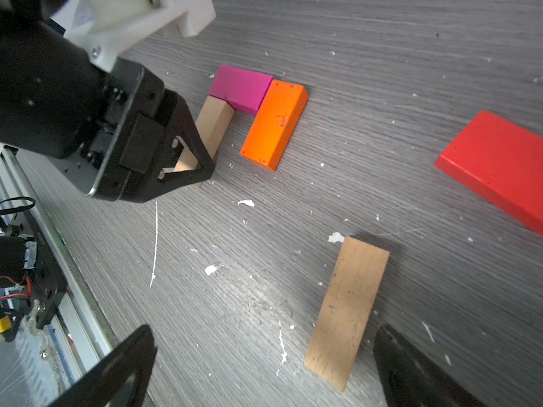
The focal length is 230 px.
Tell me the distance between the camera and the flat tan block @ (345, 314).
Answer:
About 5.0 in
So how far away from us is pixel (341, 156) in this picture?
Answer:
About 6.2 in
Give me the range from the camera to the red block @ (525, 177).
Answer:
About 4.2 in
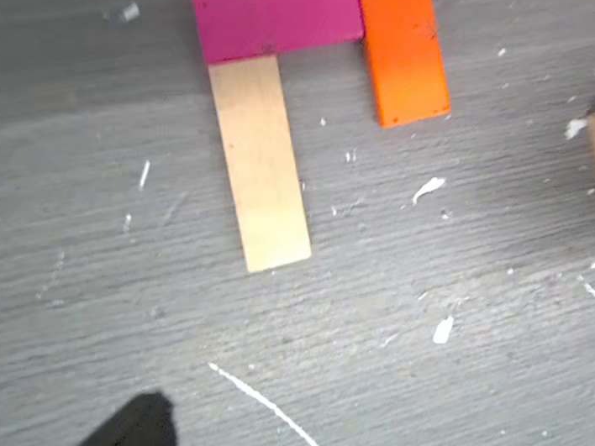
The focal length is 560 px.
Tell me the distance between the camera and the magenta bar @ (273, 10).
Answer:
About 8.0 in
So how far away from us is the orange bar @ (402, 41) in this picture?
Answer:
About 8.1 in
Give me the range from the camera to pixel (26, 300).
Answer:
About 9.3 in
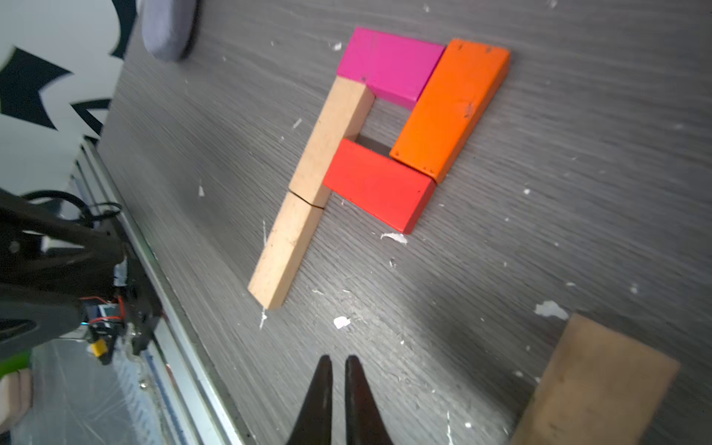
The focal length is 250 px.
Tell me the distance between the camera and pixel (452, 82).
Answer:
About 4.8 in
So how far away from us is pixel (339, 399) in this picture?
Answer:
About 6.1 in
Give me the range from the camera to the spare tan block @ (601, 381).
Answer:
About 3.4 in
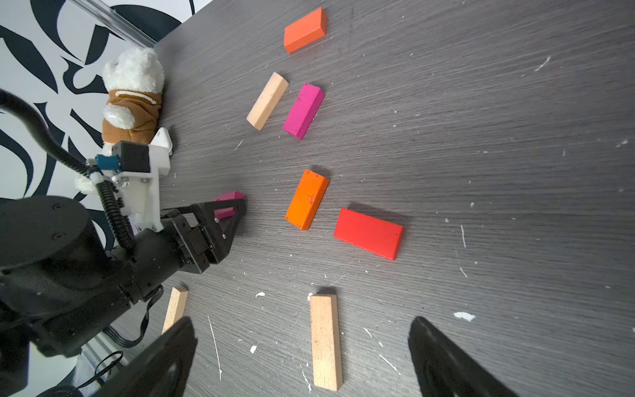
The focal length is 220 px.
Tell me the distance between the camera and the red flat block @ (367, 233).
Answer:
About 8.1 in
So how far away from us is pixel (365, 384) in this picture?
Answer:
About 7.8 in
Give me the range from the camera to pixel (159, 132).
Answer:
About 18.7 in
